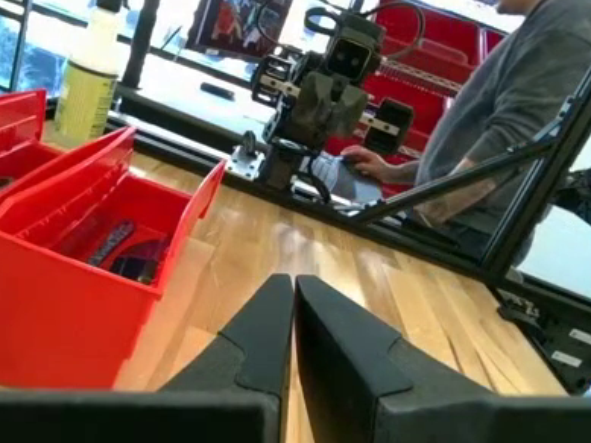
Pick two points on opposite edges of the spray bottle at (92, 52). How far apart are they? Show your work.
True size: about 5.2 cm
Endpoints: (77, 49), (117, 58)
Apparent size = sqrt((117 - 77)^2 + (58 - 49)^2) = 41 px
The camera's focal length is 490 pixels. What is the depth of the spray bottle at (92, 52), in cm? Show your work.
Distance from the camera = focal length * true size / apparent size = 490 * 5.2 / 41 = 62.1 cm
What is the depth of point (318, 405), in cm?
7.5
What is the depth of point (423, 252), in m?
0.761
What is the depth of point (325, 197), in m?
0.777
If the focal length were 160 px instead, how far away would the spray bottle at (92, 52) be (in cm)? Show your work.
Distance from the camera = focal length * true size / apparent size = 160 * 5.2 / 41 = 20.3 cm
